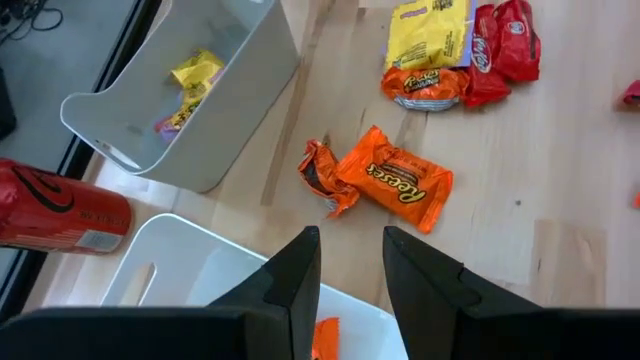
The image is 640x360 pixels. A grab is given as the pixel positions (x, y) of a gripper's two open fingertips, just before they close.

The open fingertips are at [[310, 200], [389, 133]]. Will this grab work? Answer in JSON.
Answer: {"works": true}

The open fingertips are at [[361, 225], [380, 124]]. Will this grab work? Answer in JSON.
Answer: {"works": true}

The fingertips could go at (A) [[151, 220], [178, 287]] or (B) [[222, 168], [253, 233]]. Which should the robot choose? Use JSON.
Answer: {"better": "A", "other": "finger_hits_object"}

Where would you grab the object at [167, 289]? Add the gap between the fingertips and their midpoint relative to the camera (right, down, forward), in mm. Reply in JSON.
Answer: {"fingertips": [[129, 302], [208, 212]], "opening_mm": 89, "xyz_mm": [-116, 56, 243]}

